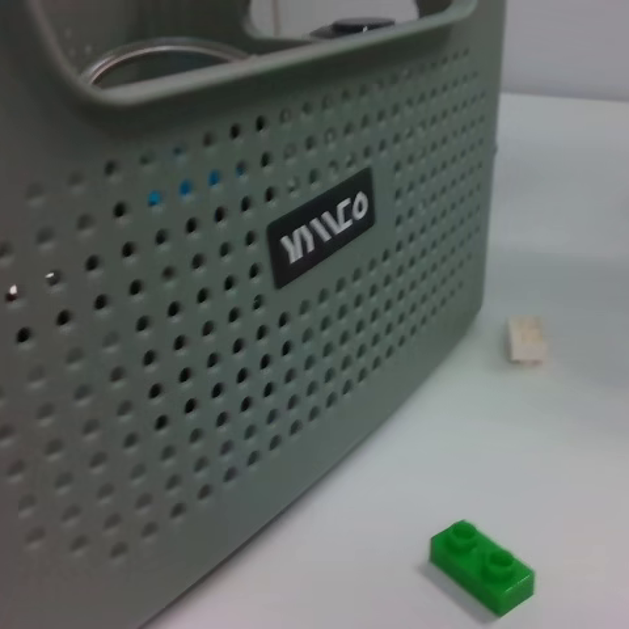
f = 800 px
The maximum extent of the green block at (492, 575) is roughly 3.3 centimetres.
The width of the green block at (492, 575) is 1.7 centimetres.
